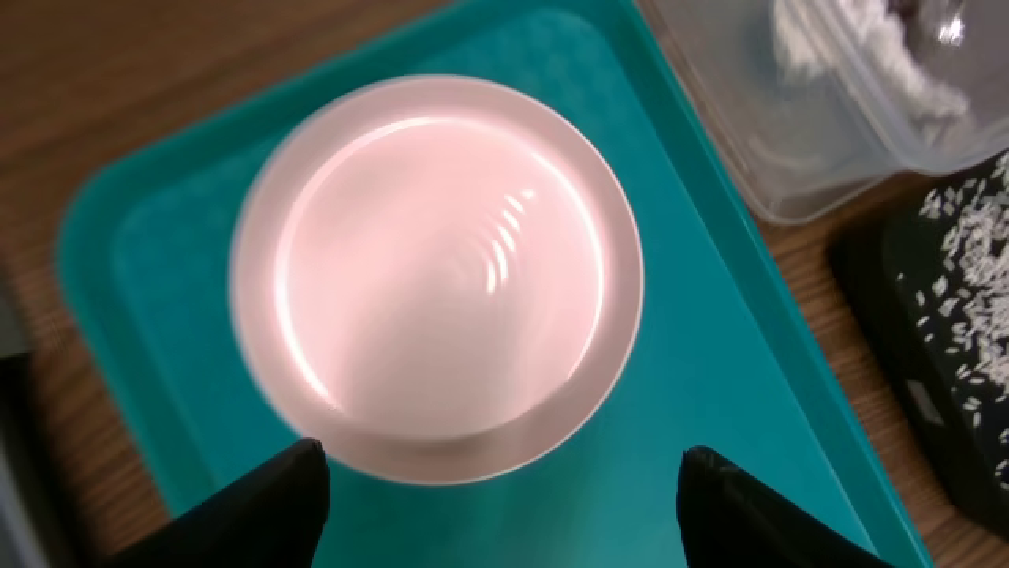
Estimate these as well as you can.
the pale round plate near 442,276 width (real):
19 centimeters
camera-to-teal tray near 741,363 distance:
26 centimeters
